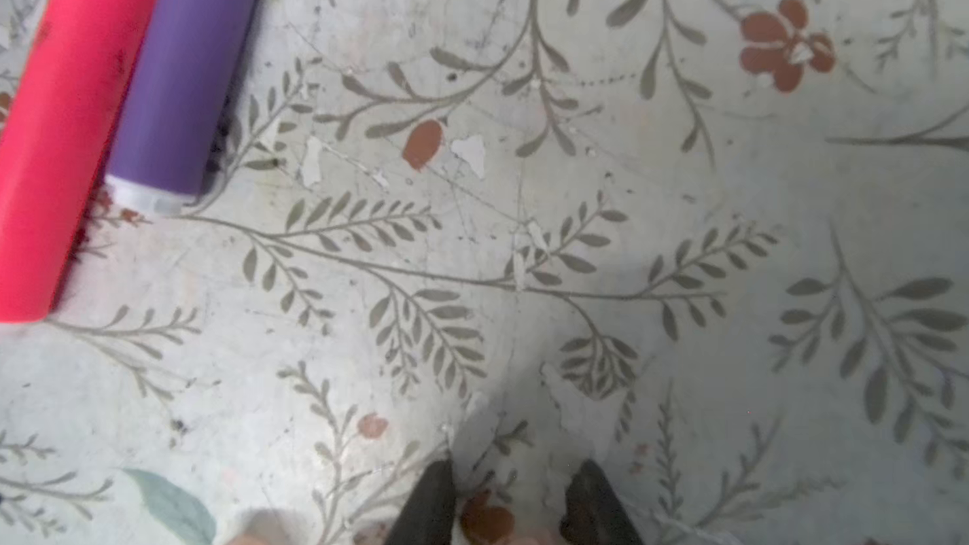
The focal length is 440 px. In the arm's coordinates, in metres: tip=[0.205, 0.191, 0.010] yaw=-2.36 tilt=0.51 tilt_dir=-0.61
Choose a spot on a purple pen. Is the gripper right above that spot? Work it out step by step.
Purple pen: at (193, 40)
Going straight down, the gripper lands at: (509, 482)
Error right in the picture ≈ -0.063 m
Error up in the picture ≈ 0.088 m
Picture right, in the arm's axes = (cos(yaw), sin(yaw)) = (cos(-2.36), sin(-2.36)) = (-0.710, -0.704)
Picture up, in the arm's axes = (-sin(yaw), cos(yaw)) = (0.704, -0.710)
Move = error right * picture right + error up * picture up = -0.063 * (-0.710, -0.704) + 0.088 * (0.704, -0.710) = (0.107, -0.018) m
Goal = tip + move = (0.205, 0.191) + (0.107, -0.018) = (0.312, 0.173) m
Length of the move = sqrt(0.107^2 + (-0.018)^2) = 0.109 m
Lined up (within 0.02 m)? 0.109 >= 0.02, so no
